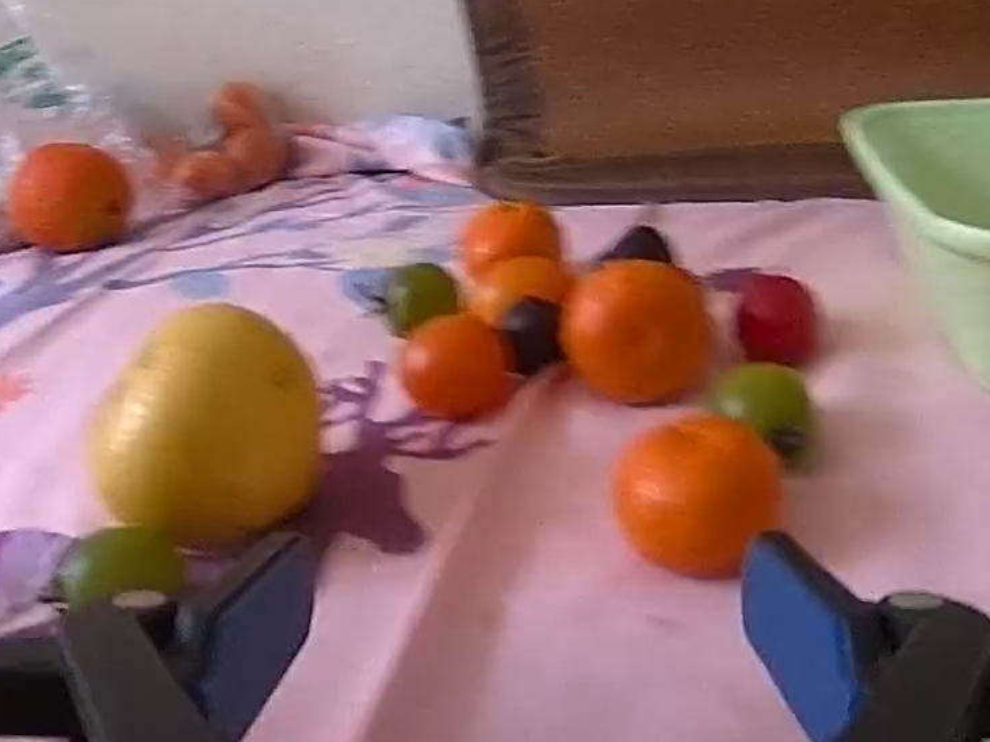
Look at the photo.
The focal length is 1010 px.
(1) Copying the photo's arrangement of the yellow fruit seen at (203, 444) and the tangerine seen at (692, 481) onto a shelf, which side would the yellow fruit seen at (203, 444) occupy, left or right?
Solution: Left
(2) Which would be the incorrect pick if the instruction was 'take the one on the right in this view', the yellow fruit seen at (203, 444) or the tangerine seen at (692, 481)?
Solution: The yellow fruit
